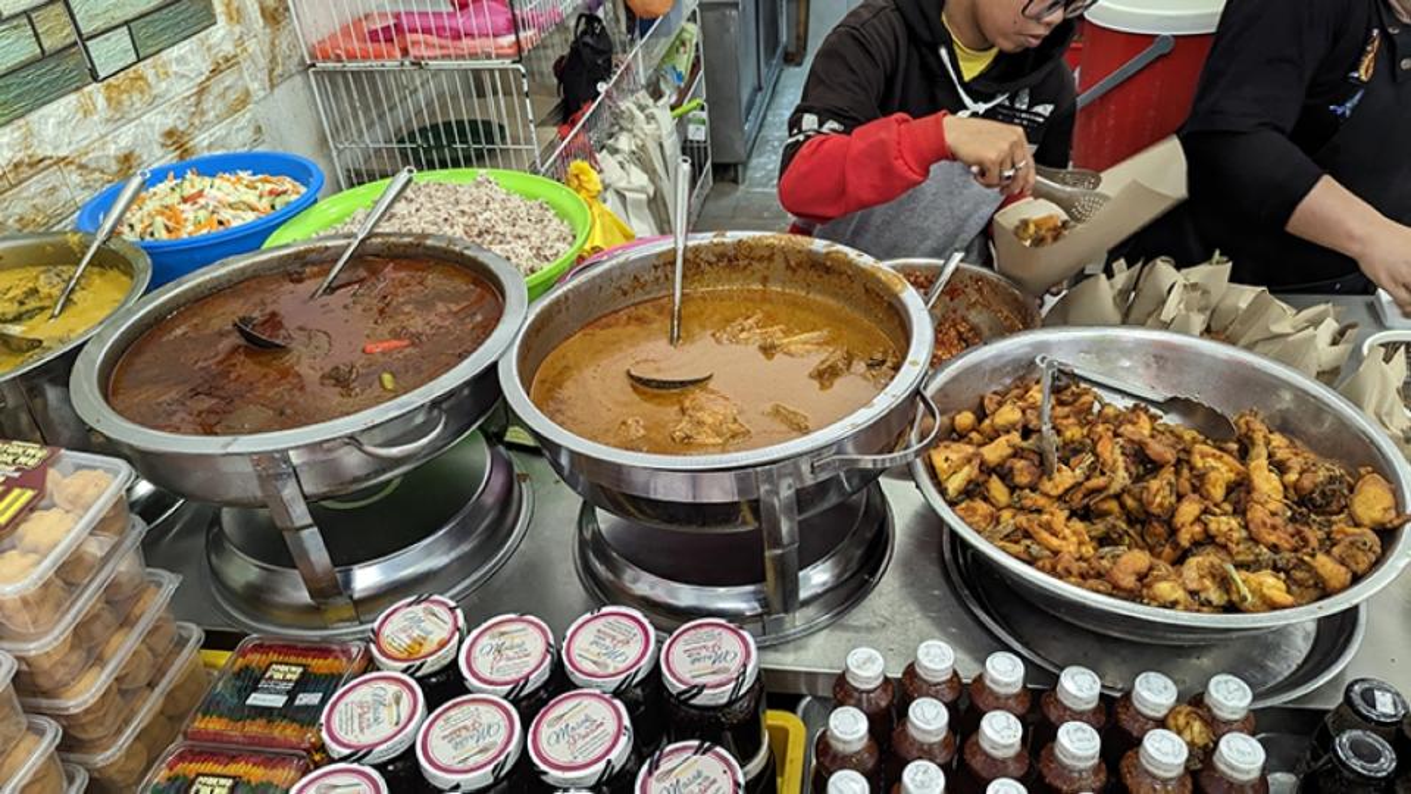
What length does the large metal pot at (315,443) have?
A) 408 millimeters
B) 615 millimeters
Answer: A)
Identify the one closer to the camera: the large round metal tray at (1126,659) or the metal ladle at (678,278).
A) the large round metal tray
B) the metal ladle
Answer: A)
